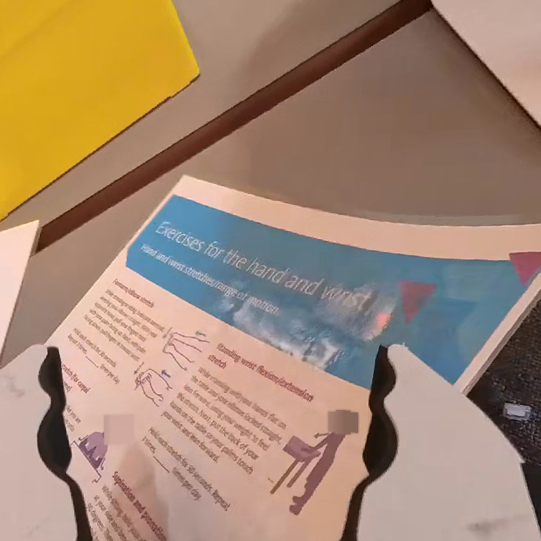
**Question:** Quick one: depth of point (276, 275)? No need to be exact.
**Answer:** Approx. 0.24 metres

**Question:** What distance is point (10, 67) from the camera at? No need to be exact.
**Answer:** Approx. 0.29 metres

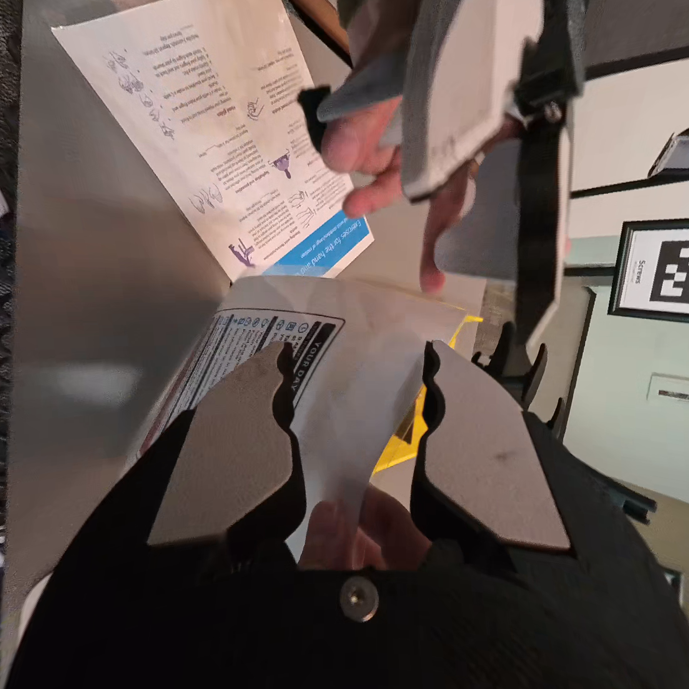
**Question:** Quick one: depth of point (45, 461)? No need to be exact.
**Answer:** Approx. 0.28 metres

**Question:** What distance is point (131, 43) from the camera at? No need to be exact.
**Answer:** Approx. 0.28 metres

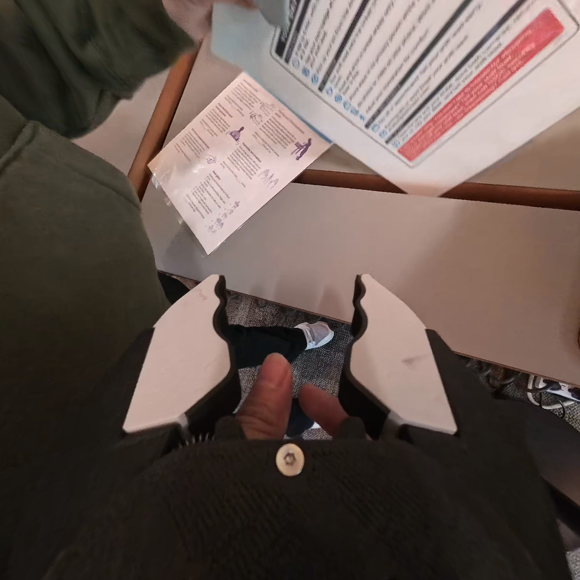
**Question:** Quick one: depth of point (557, 441)? No need to be exact.
**Answer:** Approx. 0.66 metres

**Question:** What distance is point (416, 324) from the camera at? No need to be exact.
**Answer:** Approx. 0.09 metres

